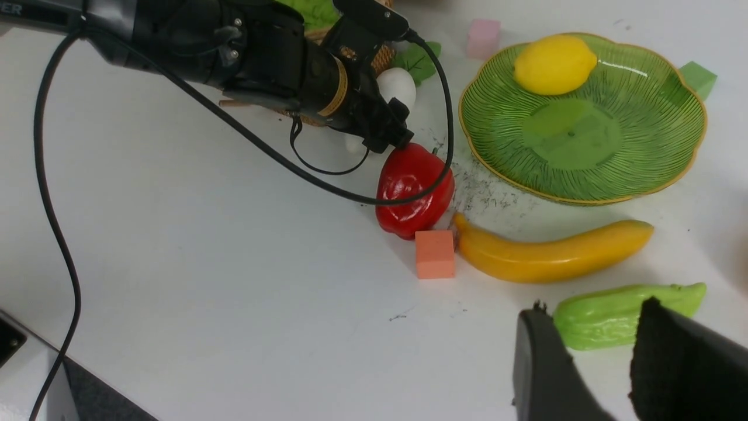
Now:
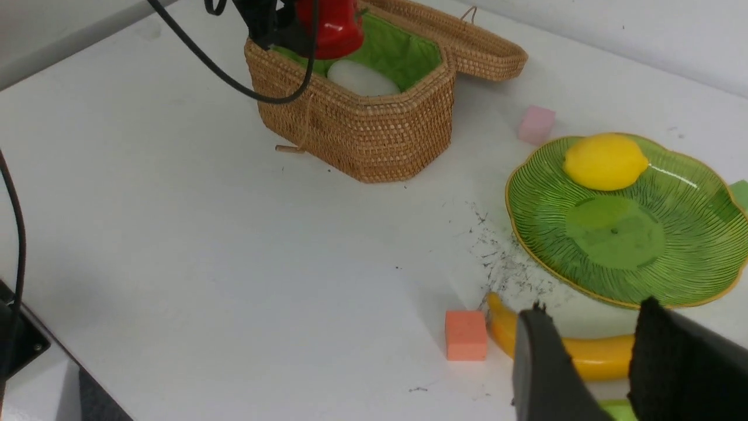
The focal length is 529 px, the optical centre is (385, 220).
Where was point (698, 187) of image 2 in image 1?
[648, 76]
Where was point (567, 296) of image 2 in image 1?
[530, 204]
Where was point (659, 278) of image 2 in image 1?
[619, 172]
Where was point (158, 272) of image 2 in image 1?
[122, 248]
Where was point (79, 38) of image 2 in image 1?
out of view
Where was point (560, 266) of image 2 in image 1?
[521, 177]
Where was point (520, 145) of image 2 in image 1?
[470, 62]
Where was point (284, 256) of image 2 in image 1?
[247, 211]
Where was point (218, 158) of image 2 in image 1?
[164, 124]
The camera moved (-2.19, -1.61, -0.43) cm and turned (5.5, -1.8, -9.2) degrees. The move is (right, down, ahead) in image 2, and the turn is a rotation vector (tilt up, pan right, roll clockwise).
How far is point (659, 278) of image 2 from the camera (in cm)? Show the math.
Match in image 1: (619, 172)
Lens distortion: small
Without the rotation = (619, 172) rotated by (-5.5, 1.8, 9.2) degrees = (640, 262)
Disparity in x = 640 − 659 = -19 px
Pixels from centre = 640 − 385 = 255 px
Depth = (focal length × move right − pixels from centre × move ahead) / disparity = (529 × (-2.19) − 255 × (-0.43)) / (-19) = (-1158.51 − (-109.65)) / (-19) = -1048.86 / (-19) = 55.2 cm
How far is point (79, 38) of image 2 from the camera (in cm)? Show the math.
Match in image 1: out of view, so can't triangulate
Depth ≈ 93.9 cm
